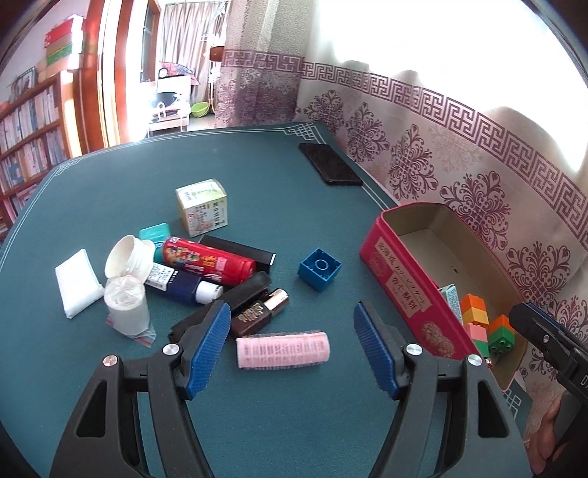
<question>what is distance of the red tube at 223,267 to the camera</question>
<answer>191 millimetres</answer>
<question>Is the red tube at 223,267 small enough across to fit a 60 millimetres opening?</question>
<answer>yes</answer>
